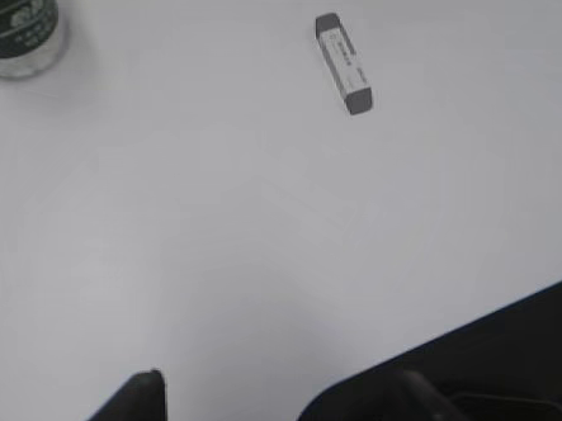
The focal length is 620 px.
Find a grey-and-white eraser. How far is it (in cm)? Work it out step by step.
Pixel: (330, 32)
Edge pixels: (324, 16), (363, 111)
Size in pixels = √((363 - 324)² + (111 - 16)²) = 103 px
True size ≈ 6.5 cm
Distance from the camera = focal length · true size / size in pixels = 620 · 6.5 / 103 = 39.1 cm
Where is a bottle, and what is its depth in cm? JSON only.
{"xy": [0, 12], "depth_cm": 30.9}
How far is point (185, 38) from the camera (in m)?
0.39
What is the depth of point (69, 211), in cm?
34.9
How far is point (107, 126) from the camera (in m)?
0.36
